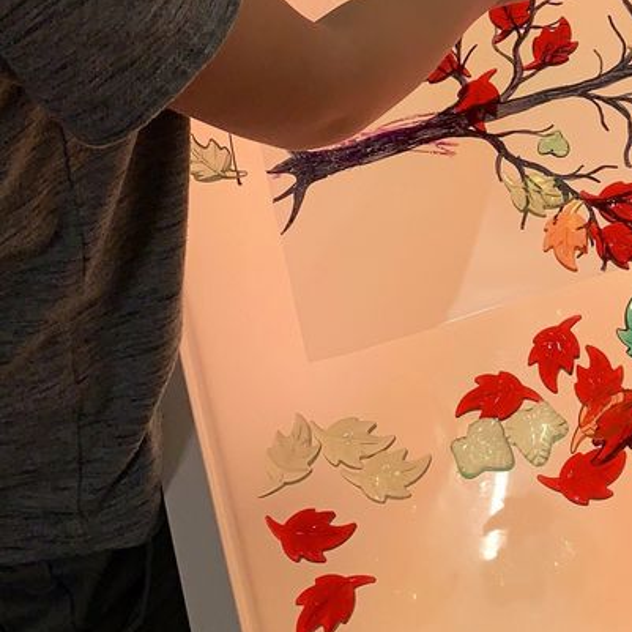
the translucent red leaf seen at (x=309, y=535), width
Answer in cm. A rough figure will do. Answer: 3 cm
